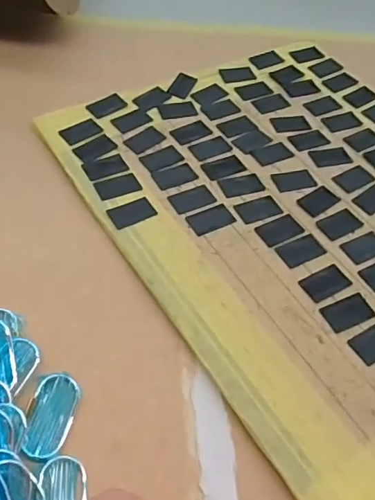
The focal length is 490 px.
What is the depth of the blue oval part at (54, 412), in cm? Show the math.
Edges: (64, 373), (35, 460)
True span: about 6.3 cm
Apparent span = sqrt((64 - 35)^2 + (460 - 373)^2) = 92 px
Distance = focal length * true span / apparent span = 490 * 6.3 / 92 = 33.6 cm
